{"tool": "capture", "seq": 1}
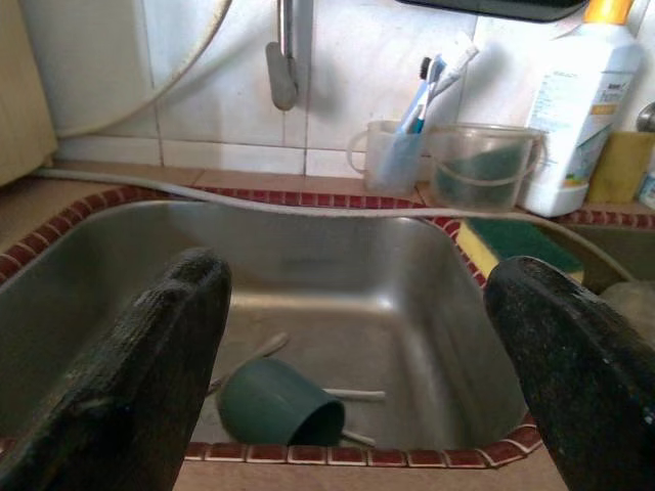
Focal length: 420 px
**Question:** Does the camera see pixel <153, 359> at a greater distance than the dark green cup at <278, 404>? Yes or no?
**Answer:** No.

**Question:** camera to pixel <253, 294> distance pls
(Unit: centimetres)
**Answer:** 52.9 centimetres.

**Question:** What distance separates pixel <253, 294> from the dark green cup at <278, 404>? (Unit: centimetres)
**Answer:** 21.3 centimetres.

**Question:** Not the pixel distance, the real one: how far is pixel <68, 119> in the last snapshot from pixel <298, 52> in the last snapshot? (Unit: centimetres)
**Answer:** 29.6 centimetres.

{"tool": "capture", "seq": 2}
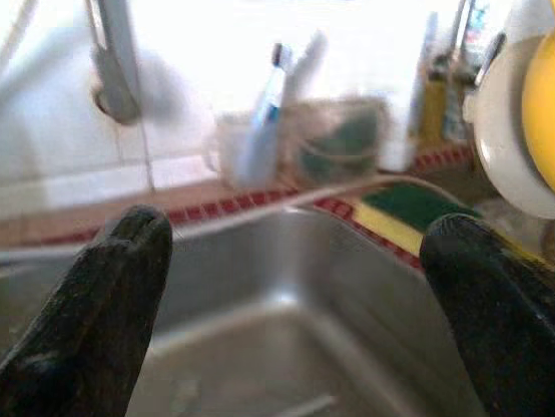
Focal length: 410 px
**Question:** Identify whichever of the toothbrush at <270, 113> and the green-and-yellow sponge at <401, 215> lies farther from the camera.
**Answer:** The toothbrush.

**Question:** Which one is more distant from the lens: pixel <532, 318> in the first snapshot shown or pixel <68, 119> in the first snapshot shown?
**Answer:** Pixel <68, 119> in the first snapshot shown.

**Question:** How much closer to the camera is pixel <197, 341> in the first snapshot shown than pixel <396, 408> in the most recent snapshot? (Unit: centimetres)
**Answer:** 29.2 centimetres.

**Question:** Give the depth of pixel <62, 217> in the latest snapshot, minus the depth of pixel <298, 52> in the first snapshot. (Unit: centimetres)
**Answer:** -7.8 centimetres.

